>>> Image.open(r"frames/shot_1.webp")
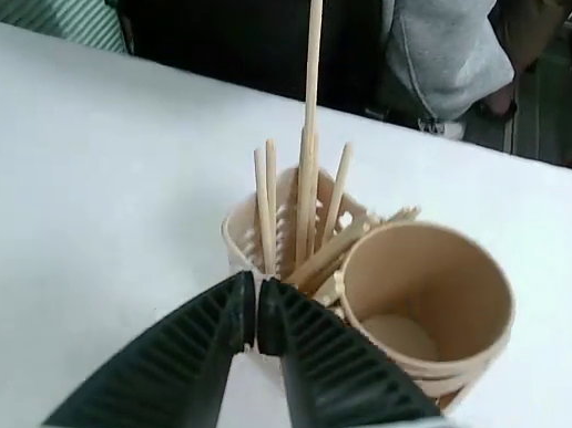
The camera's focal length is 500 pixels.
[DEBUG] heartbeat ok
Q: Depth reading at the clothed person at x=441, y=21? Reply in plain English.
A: That's 50.4 cm.
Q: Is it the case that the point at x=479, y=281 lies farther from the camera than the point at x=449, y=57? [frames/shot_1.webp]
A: no
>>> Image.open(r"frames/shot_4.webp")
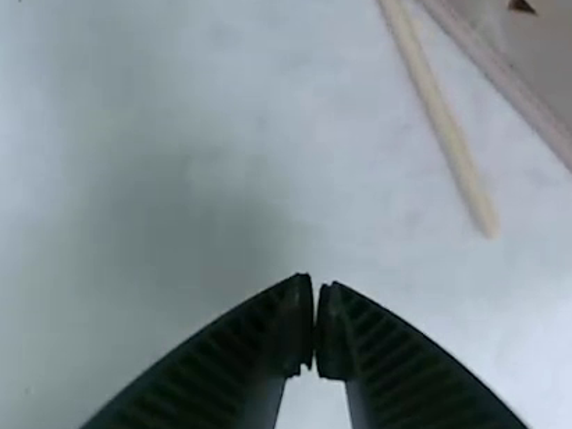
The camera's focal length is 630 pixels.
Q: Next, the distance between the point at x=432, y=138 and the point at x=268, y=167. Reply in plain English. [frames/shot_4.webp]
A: Just about 5.1 cm.
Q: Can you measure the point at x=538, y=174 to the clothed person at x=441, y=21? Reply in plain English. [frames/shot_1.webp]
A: Estimated: 18.0 cm.
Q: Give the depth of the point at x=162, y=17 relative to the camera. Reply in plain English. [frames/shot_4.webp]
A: About 20.6 cm from the camera.
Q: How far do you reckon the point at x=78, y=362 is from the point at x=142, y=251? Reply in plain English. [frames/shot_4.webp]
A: Straight line: 3.5 cm.
